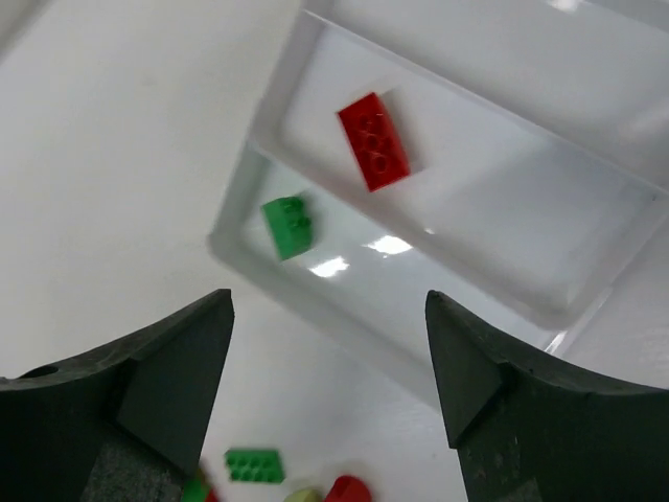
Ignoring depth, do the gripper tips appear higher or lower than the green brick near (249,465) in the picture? Higher
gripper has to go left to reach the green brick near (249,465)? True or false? True
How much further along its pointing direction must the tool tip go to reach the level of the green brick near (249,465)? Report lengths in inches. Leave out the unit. 0.6
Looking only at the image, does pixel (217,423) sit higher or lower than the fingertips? Lower
